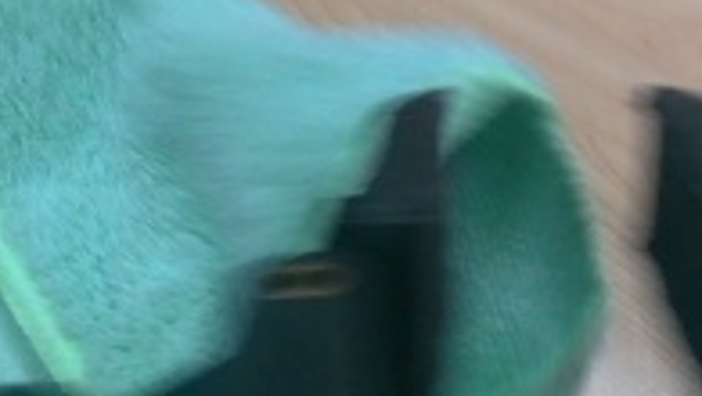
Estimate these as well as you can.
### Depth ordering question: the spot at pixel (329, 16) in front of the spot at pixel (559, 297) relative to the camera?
No.

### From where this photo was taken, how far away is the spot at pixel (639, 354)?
About 21.2 centimetres.

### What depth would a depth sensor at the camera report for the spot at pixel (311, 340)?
About 6.3 centimetres.

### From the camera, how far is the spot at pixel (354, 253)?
About 7.4 centimetres.

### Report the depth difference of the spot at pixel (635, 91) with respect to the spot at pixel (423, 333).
About 18.4 centimetres.

